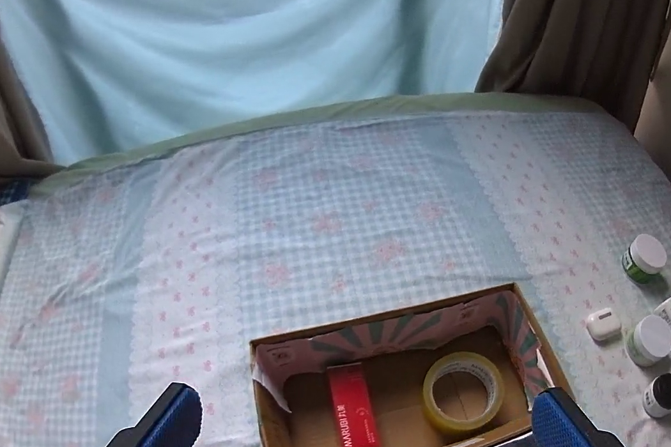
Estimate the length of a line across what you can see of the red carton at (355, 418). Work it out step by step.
Physical size ≈ 4.3 cm
Edges: (336, 423), (374, 415)
Size in the image = sqrt((374 - 336)^2 + (423 - 415)^2) = 39 px
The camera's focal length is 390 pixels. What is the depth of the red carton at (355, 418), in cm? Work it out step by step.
Depth = focal length * physical size / size in the image = 390 * 4.3 / 39 = 43.0 cm
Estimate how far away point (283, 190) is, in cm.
66.0
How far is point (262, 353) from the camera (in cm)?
41.5
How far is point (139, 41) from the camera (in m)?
0.73
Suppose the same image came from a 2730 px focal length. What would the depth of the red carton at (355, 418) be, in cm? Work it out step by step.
Depth = focal length * physical size / size in the image = 2730 * 4.3 / 39 = 301.0 cm
